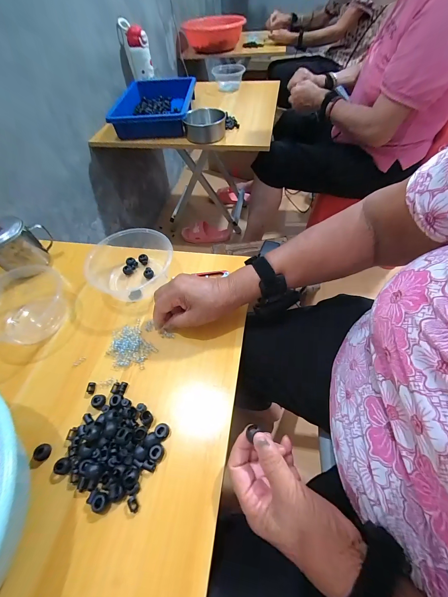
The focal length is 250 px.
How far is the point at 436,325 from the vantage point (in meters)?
0.172

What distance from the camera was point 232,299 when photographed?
34.6cm

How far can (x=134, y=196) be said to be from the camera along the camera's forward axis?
1.116 meters

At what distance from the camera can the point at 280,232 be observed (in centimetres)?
120.0

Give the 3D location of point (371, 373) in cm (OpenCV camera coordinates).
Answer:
(15.3, 7.8, 25.8)

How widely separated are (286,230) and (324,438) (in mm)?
1012

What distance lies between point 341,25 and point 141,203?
137.6cm

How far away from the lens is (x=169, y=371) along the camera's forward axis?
355 mm

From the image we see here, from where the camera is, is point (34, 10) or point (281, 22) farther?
point (281, 22)

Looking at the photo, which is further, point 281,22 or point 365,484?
point 281,22

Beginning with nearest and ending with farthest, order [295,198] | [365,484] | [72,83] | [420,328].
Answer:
1. [420,328]
2. [365,484]
3. [72,83]
4. [295,198]

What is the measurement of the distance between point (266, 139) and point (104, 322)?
2.584ft

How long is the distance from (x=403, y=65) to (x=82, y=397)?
3.106ft

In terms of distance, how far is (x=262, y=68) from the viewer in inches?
63.88

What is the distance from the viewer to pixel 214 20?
1.189 metres

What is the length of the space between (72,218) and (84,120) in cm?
34.6

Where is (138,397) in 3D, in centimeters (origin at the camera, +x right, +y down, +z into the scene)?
(-11.5, 13.3, 33.5)

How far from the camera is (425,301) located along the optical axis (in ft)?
0.602

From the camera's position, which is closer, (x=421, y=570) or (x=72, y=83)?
(x=421, y=570)

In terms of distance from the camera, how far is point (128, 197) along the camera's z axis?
106.7 centimetres

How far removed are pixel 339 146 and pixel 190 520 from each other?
3.205 feet

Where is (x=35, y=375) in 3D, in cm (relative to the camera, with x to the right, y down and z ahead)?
(-27.3, 11.2, 36.0)

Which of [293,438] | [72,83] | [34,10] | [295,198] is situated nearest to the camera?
[293,438]
